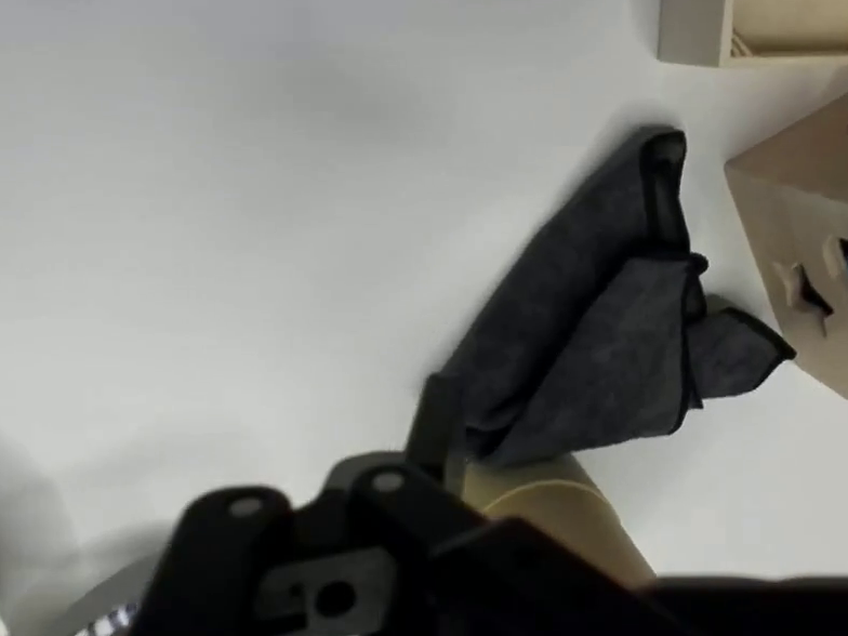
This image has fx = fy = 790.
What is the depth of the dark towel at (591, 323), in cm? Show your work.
Actual size ~ 12.4 cm
Edge pixels: (542, 227), (648, 436)
Size in the image = sqrt((648 - 542)**2 + (436 - 227)**2) = 234 px
Distance from the camera = focal length * actual size / size in the image = 790 * 12.4 / 234 = 41.9 cm
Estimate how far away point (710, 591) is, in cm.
9.6
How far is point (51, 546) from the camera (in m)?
0.389
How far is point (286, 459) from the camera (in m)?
0.410
